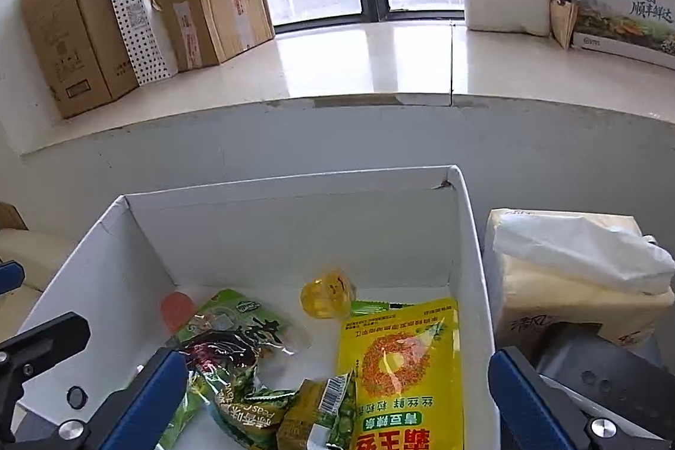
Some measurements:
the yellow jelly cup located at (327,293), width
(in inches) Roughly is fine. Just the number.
2
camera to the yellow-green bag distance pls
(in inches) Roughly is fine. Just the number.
8
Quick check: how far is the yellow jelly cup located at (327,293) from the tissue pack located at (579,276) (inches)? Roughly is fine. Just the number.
7
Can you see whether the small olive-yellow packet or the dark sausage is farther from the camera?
dark sausage
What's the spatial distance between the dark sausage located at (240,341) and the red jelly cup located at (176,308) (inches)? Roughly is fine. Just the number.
3
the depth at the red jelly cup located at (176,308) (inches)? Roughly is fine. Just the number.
12
